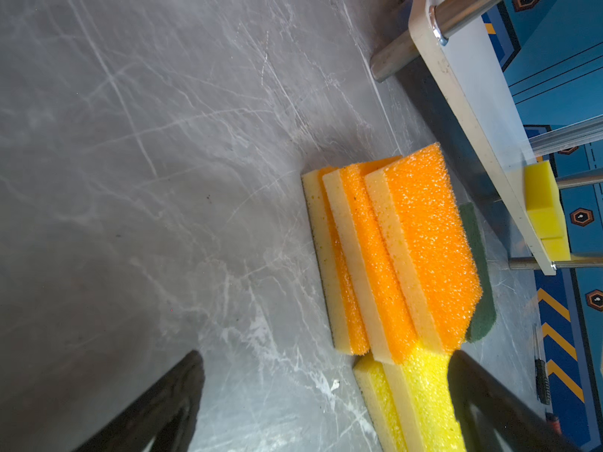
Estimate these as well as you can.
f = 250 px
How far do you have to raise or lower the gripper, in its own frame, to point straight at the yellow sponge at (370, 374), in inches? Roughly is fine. It's 3in down in the gripper's frame.
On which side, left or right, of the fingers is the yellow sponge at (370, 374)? Going by the photo, right.
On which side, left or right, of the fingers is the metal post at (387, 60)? Going by the photo, right.
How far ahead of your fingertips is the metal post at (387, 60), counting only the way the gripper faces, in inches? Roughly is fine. The metal post at (387, 60): 9in.
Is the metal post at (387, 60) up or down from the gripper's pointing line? It's up in the gripper's frame.
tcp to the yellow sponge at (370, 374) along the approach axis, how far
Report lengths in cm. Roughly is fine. Roughly 5cm ahead of the tips.
